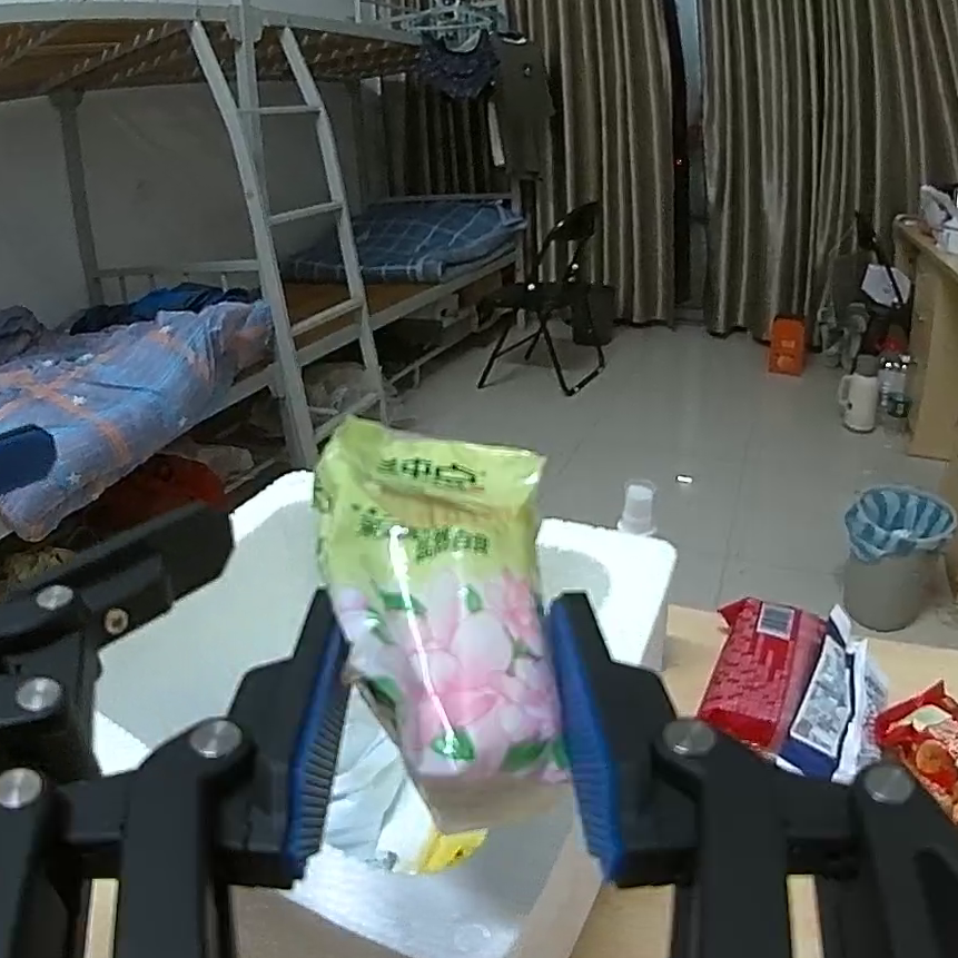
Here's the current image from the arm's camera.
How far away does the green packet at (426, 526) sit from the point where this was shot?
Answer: 11.0 cm
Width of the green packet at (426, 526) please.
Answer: 3.1 cm
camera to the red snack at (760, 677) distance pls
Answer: 32.0 cm
